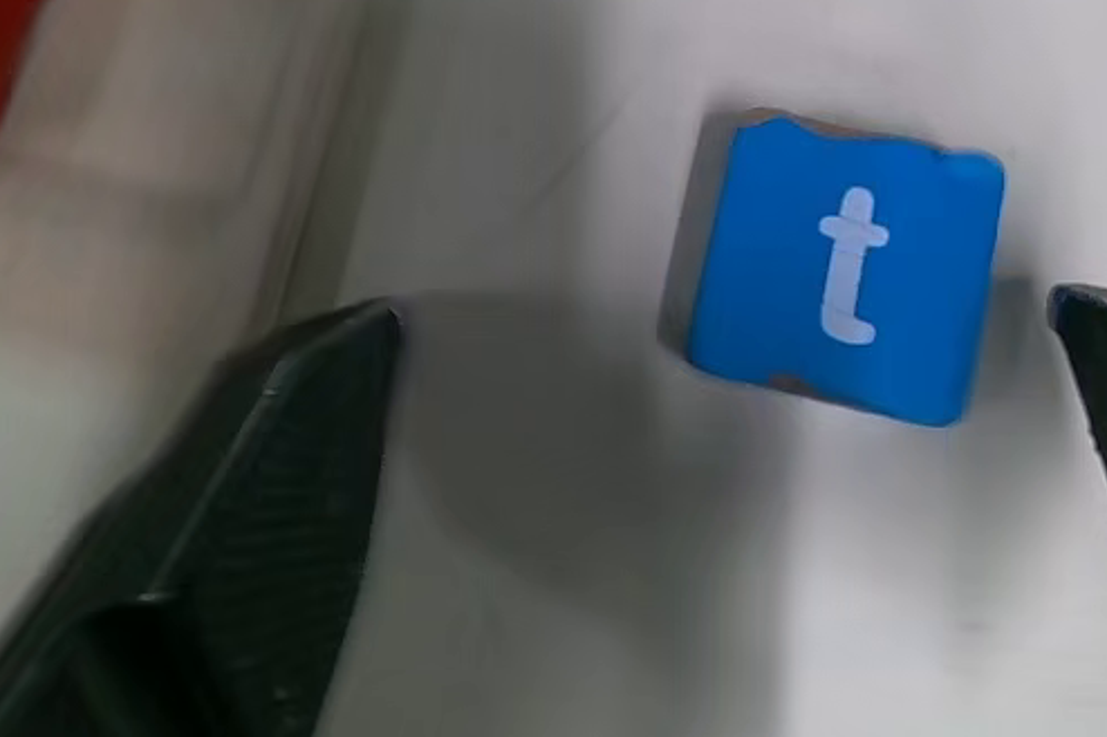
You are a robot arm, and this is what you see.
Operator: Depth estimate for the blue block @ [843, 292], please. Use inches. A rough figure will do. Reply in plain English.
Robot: From the viewpoint of this photo, the blue block @ [843, 292] is 4 inches away.
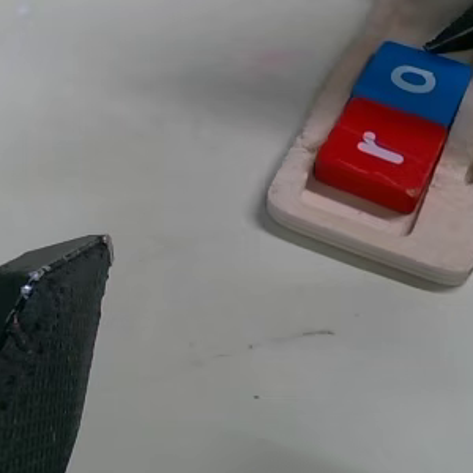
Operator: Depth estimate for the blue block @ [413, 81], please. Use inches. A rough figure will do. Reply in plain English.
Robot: From the viewpoint of this photo, the blue block @ [413, 81] is 8 inches away.
